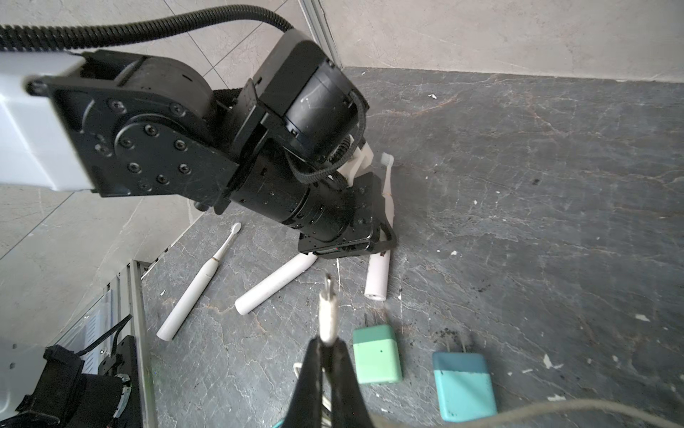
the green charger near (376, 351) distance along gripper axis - 9 cm
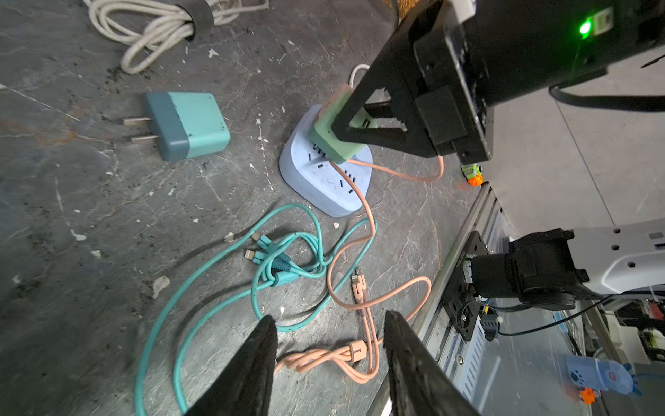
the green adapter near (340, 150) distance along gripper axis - 13 cm
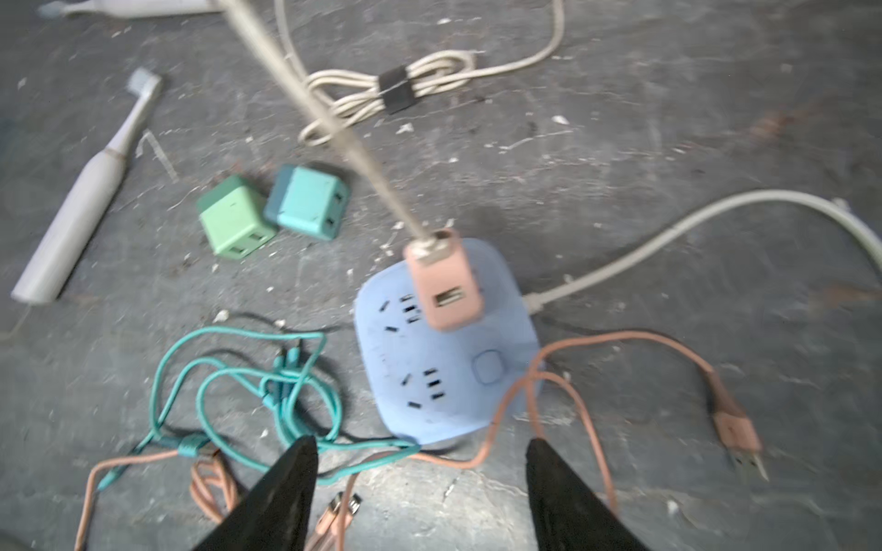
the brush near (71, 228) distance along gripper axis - 18 cm
